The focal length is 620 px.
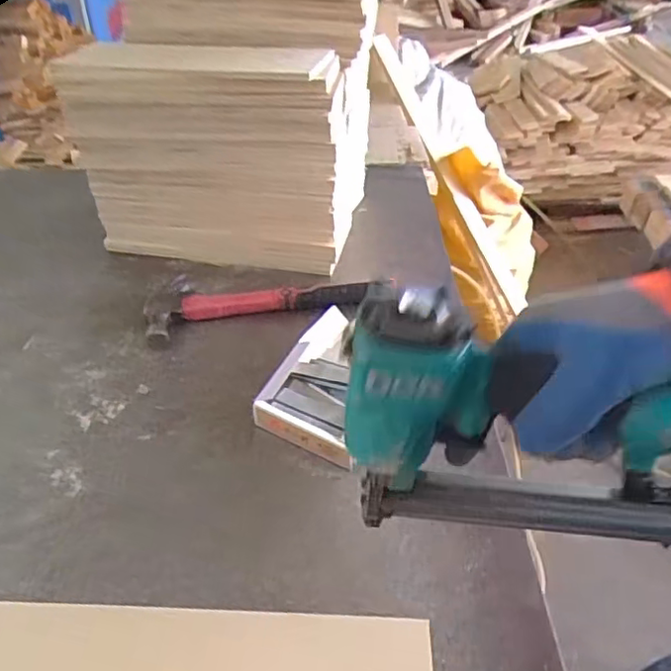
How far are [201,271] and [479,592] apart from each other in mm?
558

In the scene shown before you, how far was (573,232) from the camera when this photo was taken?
95.88 inches

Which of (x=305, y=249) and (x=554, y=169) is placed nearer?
(x=305, y=249)

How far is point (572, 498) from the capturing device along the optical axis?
386 mm

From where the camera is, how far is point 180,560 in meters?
0.557

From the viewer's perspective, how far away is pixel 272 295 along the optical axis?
81.4 cm

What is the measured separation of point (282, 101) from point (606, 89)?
2.176 m

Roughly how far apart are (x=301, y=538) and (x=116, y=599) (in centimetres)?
16.5

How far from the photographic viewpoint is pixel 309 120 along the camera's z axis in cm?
76.9

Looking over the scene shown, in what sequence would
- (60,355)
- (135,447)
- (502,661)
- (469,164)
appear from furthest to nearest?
(469,164) > (60,355) > (135,447) > (502,661)

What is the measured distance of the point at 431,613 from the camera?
52.0 cm

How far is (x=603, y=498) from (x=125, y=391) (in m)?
0.528

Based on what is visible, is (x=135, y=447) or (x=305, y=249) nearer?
(x=135, y=447)

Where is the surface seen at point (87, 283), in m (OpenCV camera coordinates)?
(-0.352, -0.074, 0.884)

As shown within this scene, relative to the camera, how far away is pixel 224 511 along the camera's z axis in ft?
1.959

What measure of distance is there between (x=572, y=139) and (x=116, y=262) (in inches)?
80.18

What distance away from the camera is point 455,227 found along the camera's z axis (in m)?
1.576

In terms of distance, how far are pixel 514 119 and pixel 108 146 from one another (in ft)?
6.240

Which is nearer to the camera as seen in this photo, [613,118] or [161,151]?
[161,151]

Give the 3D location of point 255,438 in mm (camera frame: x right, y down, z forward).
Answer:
(-85, 110, 664)

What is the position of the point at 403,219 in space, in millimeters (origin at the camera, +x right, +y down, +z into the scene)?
(116, -199, 1067)

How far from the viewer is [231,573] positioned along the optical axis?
0.546 m

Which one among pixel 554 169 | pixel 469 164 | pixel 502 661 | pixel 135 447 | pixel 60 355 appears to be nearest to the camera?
pixel 502 661
